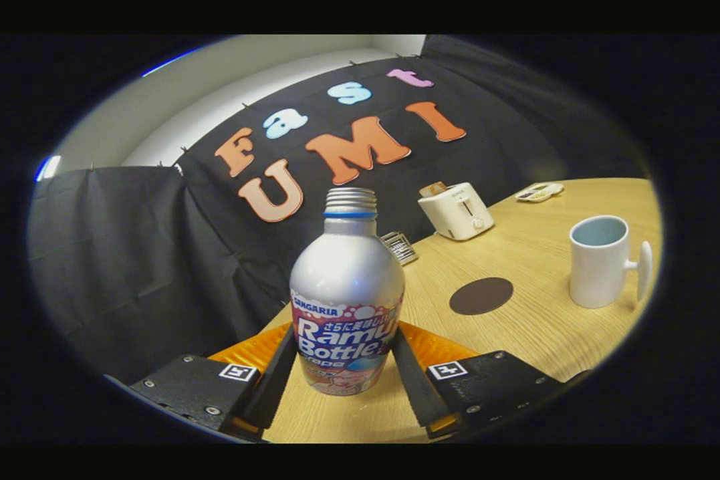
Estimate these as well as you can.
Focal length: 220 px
With equal real widths, which would appear wider in the image: the white toaster or the silver aluminium bottle located at (347, 283)?
=> The silver aluminium bottle.
Suppose a cable pulls the white toaster and the silver aluminium bottle located at (347, 283) toward the lens at the same speed. Does the white toaster arrive first?
=> No.
Turning the photo upside down by flipping it top to bottom, on which side would the dark round coaster located at (487, 291) appear, right or left?
=> Right.
With the least rotation, the arm should get the dark round coaster located at (487, 291) off the edge of the image. Should the camera yaw right or left?
=> Left.
